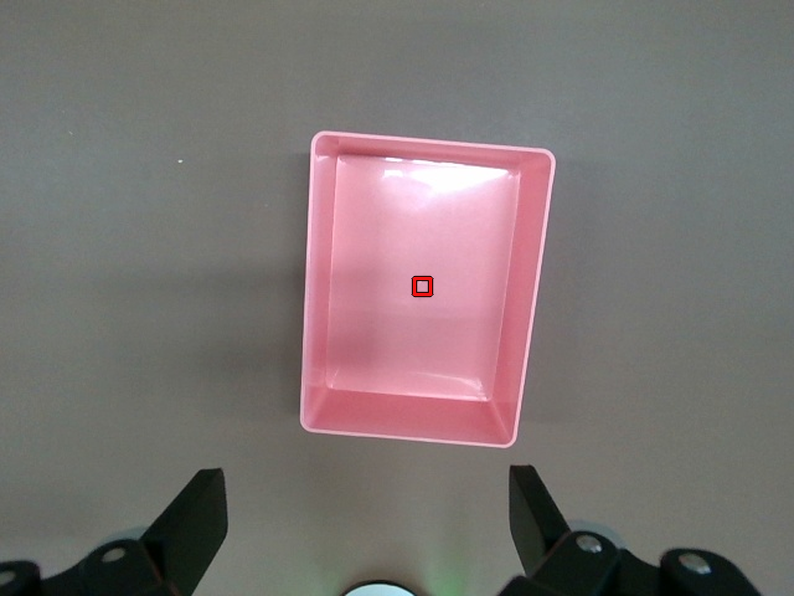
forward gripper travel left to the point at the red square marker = 43.8 cm
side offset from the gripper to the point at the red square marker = right: 4.3 cm
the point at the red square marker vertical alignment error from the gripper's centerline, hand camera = up: 2.6 cm
